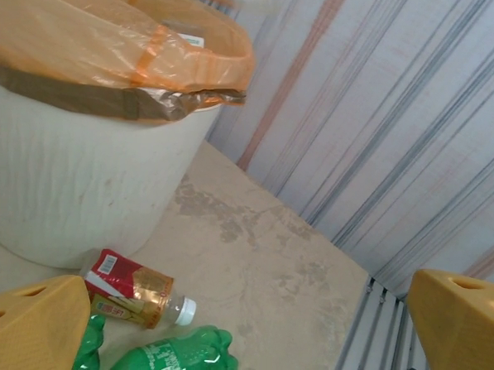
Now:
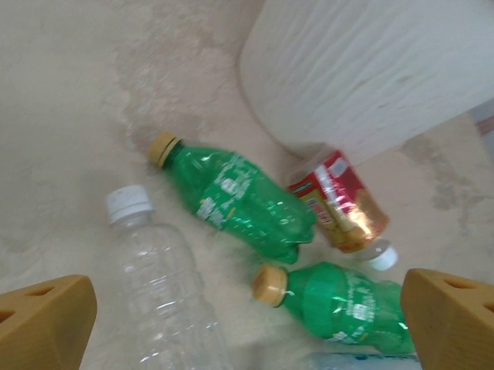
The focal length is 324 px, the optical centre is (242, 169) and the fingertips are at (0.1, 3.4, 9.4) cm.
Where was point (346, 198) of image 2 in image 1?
[124, 286]
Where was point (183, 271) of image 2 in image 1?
out of view
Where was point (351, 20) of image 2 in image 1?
[40, 161]
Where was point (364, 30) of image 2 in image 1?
[54, 164]
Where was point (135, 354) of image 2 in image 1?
out of view
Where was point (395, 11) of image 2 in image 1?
[65, 146]
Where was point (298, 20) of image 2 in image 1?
[3, 172]
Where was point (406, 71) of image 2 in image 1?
[105, 177]
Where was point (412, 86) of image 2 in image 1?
[118, 183]
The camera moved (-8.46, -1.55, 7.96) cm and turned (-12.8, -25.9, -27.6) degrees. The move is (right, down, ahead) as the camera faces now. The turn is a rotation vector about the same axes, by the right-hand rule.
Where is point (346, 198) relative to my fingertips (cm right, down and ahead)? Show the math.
Same point in image 1: (124, 286)
Lens distortion: small
Corrected for the turn = (124, 286) rotated by (12.8, 25.9, 27.6) degrees = (253, 178)
Shift in x = 253 - 346 = -93 px
Pixels from centre = 253 - 242 = 11 px
Depth = (focal length * move right - pixels from centre * move ahead) / shift = (324 * (-8.46) - 11 * 7.96) / (-93) = (-2741.04 - 87.56) / (-93) = -2828.6 / (-93) = 30.4 cm
Right of the camera = (x - centre x) * depth / focal length = (346 - 242) * 30.4 / 324 = 9.8 cm
Down from the camera = (y - centre y) * depth / focal length = (198 - 169) * 30.4 / 324 = 2.7 cm
From the fingertips = (right, down, depth) - fingertips = (9.8, 2.7, 30.4) - (0.1, 3.4, 9.4) = (9.7, -0.7, 21.0) cm
Between the fingers? no
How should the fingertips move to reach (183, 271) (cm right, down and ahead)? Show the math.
Same point in image 1: out of view, so can't triangulate
Depth by eye ≈ 21.2 cm
Right of the camera = (x - centre x) * depth / focal length = (183 - 242) * 21.2 / 324 = -3.9 cm
Down from the camera = (y - centre y) * depth / focal length = (271 - 169) * 21.2 / 324 = 6.7 cm
From the fingertips = (right, down, depth) - fingertips = (-3.9, 6.7, 21.2) - (0.1, 3.4, 9.4) = (-4.0, 3.3, 11.8) cm
Between the fingers? no
